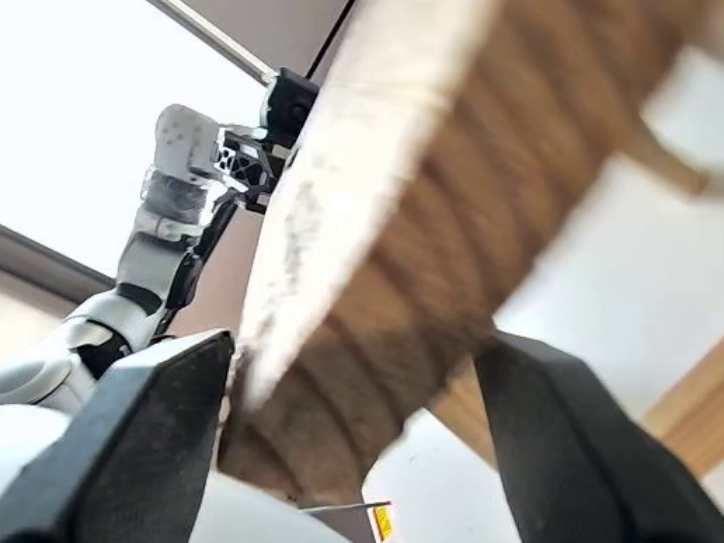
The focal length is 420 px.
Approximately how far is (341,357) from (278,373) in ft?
0.04

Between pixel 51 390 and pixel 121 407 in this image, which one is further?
pixel 51 390

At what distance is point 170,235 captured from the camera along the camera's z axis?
0.42 meters

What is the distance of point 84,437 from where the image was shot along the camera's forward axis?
0.193ft

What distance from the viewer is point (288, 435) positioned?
8.4 cm

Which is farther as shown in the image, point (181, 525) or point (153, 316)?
point (153, 316)

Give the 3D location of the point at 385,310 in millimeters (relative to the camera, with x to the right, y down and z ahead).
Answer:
(4, 7, 74)

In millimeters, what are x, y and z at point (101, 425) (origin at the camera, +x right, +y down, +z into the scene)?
(-38, 22, 60)

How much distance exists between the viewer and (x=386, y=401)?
82mm

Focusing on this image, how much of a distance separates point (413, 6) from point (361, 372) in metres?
0.08

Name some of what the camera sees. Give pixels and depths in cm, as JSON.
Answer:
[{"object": "board", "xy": [389, 235], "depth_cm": 6.9}]

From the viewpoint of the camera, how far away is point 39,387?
1.004ft

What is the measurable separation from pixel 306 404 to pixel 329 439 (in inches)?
0.40

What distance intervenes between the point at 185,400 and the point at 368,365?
33 millimetres

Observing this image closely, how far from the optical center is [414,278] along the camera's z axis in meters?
0.07

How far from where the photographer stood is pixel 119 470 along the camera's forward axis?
5.8 centimetres

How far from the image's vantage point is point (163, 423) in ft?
0.22

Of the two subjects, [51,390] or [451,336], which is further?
[51,390]
